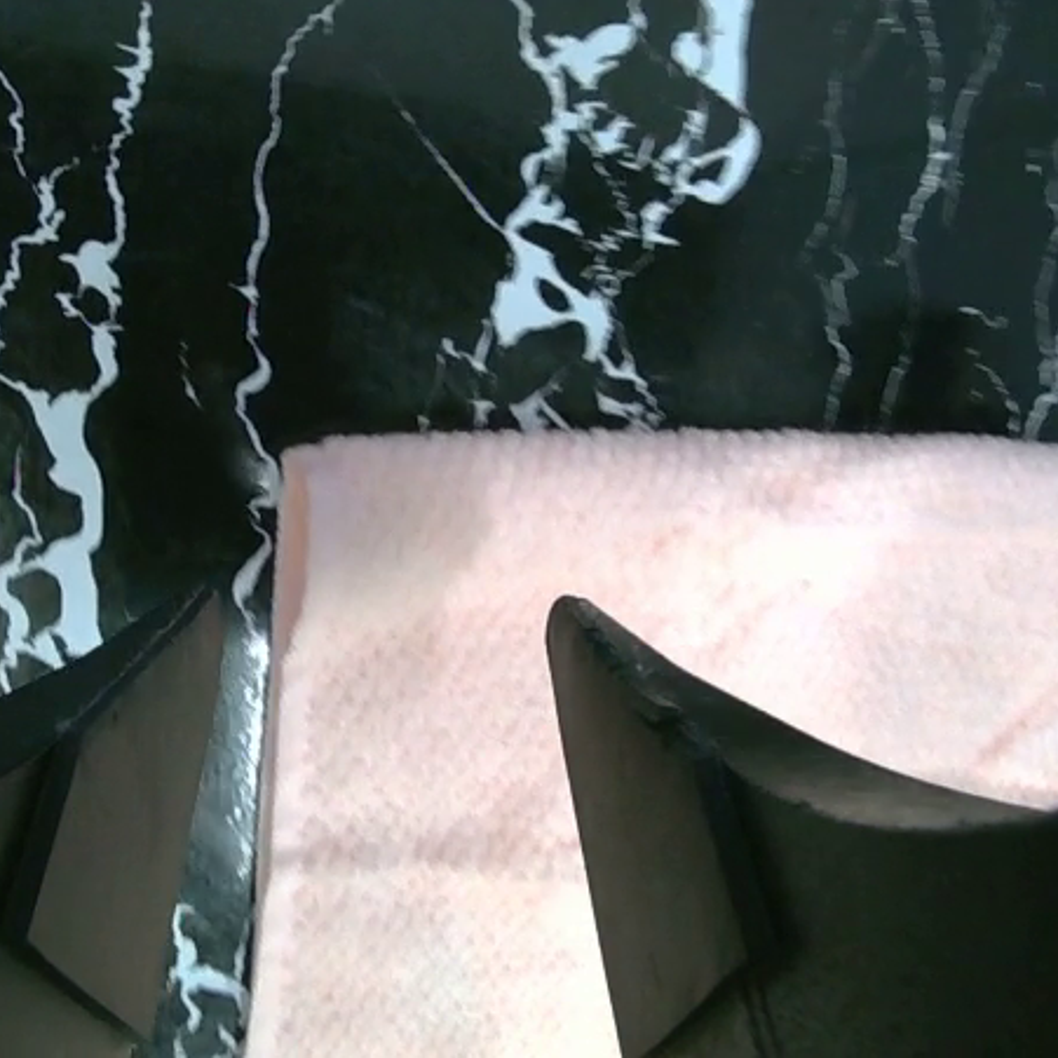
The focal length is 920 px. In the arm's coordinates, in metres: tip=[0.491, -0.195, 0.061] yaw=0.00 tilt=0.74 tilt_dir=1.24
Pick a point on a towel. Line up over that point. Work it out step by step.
Towel: at (899, 594)
Spot straight below the gripper: (325, 562)
Gap right in the image ≈ 0.144 m
Gap up in the image ≈ -0.014 m
Image right, in the arm's axes = (cos(yaw), sin(yaw)) = (cos(0.00), sin(0.00)) = (1.000, 0.000)
Image up, in the arm's axes = (-sin(yaw), cos(yaw)) = (0.000, 1.000)
Move = gap right * image right + gap up * image up = 0.144 * (1.000, 0.000) + (-0.014) * (0.000, 1.000) = (0.144, -0.014) m
New position = tip + move = (0.491, -0.195) + (0.144, -0.014) = (0.635, -0.209) m
Length of the move = sqrt(0.144^2 + (-0.014)^2) = 0.145 m
Lined up already (within 0.02 m)? 0.145 >= 0.02, so no
